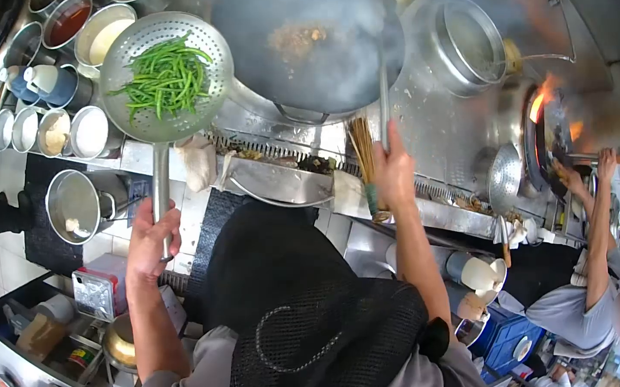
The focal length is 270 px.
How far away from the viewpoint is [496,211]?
2.917ft

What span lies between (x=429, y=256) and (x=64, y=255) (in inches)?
74.54

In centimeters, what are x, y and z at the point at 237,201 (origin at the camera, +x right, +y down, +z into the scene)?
(-37.5, 4.3, 135.6)

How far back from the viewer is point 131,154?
1.740 feet

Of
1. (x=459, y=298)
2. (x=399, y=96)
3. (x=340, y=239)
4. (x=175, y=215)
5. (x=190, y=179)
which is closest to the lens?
(x=175, y=215)

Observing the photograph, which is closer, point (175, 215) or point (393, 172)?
point (175, 215)

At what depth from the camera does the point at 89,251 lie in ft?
3.783

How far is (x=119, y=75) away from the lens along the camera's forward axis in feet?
1.119

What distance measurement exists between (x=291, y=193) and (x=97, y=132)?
490 millimetres

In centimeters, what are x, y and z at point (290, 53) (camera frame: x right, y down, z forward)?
(-3.8, -34.7, 59.4)

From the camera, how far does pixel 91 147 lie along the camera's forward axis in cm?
43.2

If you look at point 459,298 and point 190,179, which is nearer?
point 190,179

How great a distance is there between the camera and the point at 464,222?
0.805 meters

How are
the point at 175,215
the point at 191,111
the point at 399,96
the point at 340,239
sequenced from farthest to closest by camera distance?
the point at 340,239 → the point at 399,96 → the point at 191,111 → the point at 175,215

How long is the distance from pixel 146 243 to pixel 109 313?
1.062 m

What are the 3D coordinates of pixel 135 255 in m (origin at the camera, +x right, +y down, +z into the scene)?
(-0.251, 0.093, 0.319)

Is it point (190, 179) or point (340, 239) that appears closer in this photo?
point (190, 179)

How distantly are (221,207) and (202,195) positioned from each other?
13.5cm

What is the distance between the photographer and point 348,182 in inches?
26.00

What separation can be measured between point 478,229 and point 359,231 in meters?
0.604

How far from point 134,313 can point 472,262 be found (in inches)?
33.29

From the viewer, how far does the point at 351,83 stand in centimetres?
54.8

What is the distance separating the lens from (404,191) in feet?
1.419
